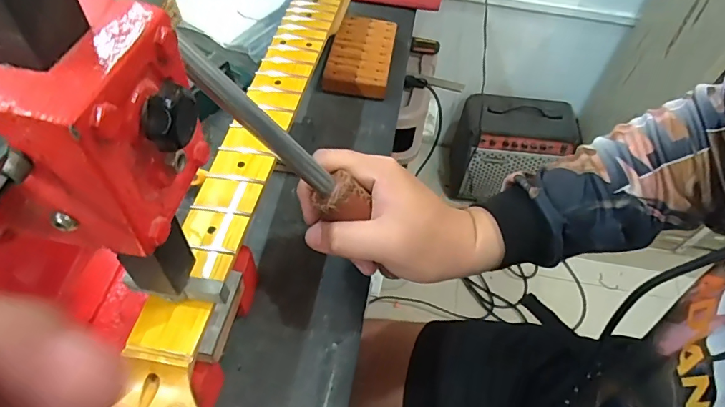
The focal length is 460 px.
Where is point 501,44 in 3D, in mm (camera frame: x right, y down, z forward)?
(363, -416, 1204)

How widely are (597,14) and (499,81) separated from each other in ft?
0.936

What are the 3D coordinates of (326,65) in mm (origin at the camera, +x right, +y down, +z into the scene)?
(-41, -158, 528)

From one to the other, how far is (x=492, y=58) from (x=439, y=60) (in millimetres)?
140

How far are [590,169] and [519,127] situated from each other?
898mm

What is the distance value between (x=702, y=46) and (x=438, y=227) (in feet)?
2.353

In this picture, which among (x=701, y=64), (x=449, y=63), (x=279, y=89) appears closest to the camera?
(x=279, y=89)

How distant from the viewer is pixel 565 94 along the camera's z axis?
49.64 inches

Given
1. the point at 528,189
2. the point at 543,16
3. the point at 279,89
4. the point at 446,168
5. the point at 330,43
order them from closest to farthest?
the point at 528,189 < the point at 279,89 < the point at 330,43 < the point at 543,16 < the point at 446,168

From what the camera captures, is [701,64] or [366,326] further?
[701,64]

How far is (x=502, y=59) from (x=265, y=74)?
0.969 metres

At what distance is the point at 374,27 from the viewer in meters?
0.568

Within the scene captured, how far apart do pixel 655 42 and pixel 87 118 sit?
1.242 meters

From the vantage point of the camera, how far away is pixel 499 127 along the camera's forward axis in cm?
121.2

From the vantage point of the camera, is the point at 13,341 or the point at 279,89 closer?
the point at 13,341

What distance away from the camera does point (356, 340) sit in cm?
36.7

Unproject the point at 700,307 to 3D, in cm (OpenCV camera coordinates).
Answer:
(19.2, 5.9, 26.2)

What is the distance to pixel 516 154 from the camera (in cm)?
123.4

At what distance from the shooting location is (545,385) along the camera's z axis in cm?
46.0

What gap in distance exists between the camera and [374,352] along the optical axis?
21.57 inches

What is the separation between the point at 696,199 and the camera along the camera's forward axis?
34.9 centimetres

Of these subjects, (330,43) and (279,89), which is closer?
(279,89)

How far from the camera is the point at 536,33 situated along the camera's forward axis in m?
1.160
